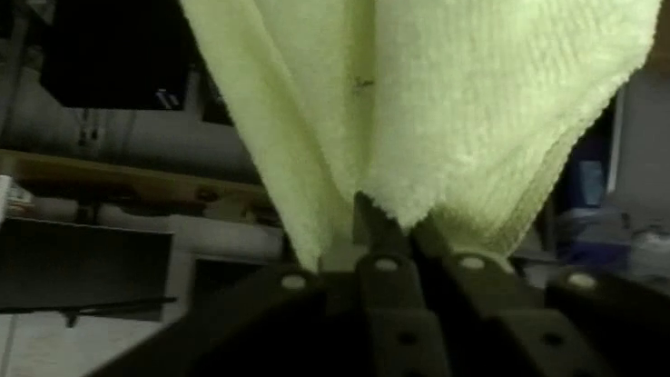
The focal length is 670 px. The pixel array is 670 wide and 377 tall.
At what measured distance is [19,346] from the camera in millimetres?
2552

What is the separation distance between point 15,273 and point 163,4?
1.16 m

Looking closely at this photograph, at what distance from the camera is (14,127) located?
9.099 ft

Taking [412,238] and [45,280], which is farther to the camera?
[45,280]

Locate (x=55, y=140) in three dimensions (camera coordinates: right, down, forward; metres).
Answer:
(-1.233, -0.211, 2.834)

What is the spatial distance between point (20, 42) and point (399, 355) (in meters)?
3.08

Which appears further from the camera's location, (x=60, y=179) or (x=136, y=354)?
(x=60, y=179)

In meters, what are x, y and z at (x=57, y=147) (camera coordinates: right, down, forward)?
(-1.223, -0.178, 2.833)

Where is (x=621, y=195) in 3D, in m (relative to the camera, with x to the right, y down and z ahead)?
(0.625, 0.013, 1.539)

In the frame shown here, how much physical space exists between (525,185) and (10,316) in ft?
9.15

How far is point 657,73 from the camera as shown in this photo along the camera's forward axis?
1.54 m

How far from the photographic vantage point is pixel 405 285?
0.12 m

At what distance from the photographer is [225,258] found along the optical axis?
289.5 centimetres

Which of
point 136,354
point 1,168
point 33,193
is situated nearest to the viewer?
point 136,354

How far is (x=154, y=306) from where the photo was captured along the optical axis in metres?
2.60

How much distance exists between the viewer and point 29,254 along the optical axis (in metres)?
2.50

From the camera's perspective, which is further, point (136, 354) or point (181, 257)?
point (181, 257)

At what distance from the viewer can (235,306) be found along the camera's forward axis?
0.11 meters

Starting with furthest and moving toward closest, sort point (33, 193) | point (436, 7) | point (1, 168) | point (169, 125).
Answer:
point (169, 125)
point (33, 193)
point (1, 168)
point (436, 7)

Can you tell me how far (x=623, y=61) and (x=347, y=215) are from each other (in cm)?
7.2

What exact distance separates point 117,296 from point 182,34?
1.04 meters

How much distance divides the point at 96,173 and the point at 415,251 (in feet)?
8.18

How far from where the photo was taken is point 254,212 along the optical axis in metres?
2.81
